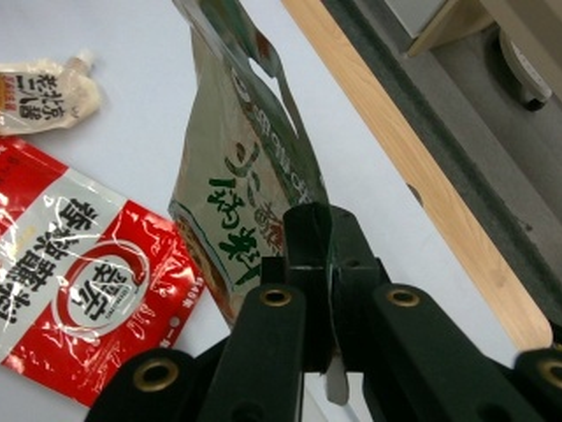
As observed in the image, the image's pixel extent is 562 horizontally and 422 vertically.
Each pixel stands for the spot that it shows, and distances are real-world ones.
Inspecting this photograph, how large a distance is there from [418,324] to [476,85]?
1.83 metres

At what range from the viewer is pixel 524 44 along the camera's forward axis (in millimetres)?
1221

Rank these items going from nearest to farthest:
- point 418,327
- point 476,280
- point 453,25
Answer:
point 418,327, point 476,280, point 453,25

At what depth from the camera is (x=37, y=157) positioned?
13.07 inches

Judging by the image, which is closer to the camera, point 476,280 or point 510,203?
point 476,280

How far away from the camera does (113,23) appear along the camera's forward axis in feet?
1.38

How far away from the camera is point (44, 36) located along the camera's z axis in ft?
1.27

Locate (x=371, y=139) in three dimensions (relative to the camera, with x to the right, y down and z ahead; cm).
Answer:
(11.3, -8.9, 47.6)

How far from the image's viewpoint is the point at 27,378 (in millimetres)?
279

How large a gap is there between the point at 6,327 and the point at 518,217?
5.099 feet

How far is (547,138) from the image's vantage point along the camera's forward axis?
1621 millimetres

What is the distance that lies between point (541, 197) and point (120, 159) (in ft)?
5.28

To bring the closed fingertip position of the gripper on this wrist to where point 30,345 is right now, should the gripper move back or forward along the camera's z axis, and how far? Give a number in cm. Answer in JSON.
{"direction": "forward", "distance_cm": 16.8}

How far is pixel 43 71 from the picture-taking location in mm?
368

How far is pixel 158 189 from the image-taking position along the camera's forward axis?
36.6cm

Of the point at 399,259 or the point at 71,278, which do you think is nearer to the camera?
the point at 71,278

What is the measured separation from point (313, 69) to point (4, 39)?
13.20 inches

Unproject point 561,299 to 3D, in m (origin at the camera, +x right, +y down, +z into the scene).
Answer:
(0.972, 0.308, 1.311)

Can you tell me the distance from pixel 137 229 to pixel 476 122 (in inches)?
60.31

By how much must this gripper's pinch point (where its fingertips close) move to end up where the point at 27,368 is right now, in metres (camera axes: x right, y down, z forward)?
(-0.192, 0.107, 0.160)

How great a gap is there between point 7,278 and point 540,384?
342 mm

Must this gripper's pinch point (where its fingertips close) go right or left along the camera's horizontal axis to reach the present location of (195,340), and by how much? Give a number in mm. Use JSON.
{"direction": "left", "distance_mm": 82}

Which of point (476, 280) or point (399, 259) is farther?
point (476, 280)

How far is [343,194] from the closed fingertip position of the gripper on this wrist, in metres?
0.33

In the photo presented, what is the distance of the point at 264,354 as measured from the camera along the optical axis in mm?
57

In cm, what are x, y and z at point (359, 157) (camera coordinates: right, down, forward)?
(9.4, -6.4, 45.9)

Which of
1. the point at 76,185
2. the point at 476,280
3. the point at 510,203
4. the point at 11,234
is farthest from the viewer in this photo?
the point at 510,203
